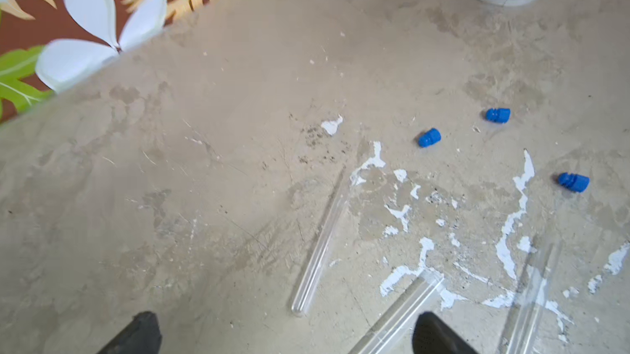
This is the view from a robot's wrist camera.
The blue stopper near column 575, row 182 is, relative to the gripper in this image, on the right.
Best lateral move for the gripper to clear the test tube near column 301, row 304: left.
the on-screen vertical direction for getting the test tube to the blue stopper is up
